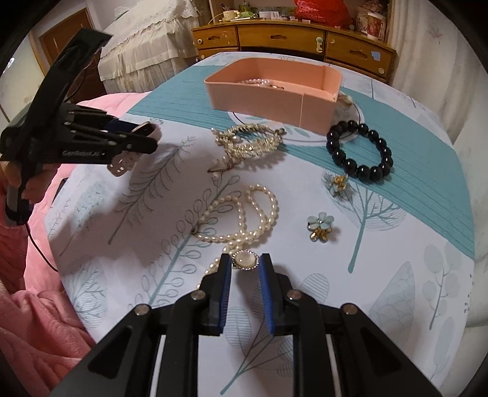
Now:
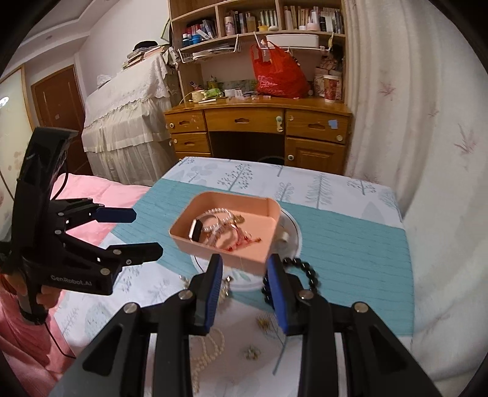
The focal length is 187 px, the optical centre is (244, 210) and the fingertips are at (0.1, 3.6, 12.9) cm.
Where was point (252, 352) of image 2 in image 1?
[321, 229]
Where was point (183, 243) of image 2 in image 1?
[221, 88]
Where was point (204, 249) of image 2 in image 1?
[248, 89]
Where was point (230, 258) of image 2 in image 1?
[284, 101]
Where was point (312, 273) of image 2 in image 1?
[384, 144]
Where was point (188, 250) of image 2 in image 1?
[225, 103]
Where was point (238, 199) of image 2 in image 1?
[289, 65]
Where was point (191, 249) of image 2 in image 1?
[231, 97]
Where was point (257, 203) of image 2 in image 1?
[311, 70]
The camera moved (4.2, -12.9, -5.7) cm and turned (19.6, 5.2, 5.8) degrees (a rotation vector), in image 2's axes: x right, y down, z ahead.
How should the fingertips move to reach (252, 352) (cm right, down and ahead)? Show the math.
In image 1: (321, 229)
Lens distortion: too large to triangulate
Estimated depth ≈ 19.3 cm
Right of the camera ≈ 1.0 cm
Down from the camera ≈ 18.7 cm
From the fingertips = (right, down, depth) - fingertips = (1.0, 18.7, 19.3) - (0.1, 3.6, 12.9) = (0.9, 15.1, 6.4) cm
Between the fingers? no
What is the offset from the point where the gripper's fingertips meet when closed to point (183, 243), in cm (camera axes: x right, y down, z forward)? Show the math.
In image 1: (221, 88)
Lens distortion: too large to triangulate
Estimated depth ≈ 29.8 cm
Right of the camera ≈ -10.4 cm
Down from the camera ≈ 5.5 cm
From the fingertips = (right, down, depth) - fingertips = (-10.4, 5.5, 29.8) - (0.1, 3.6, 12.9) = (-10.5, 1.9, 16.9) cm
Between the fingers? no
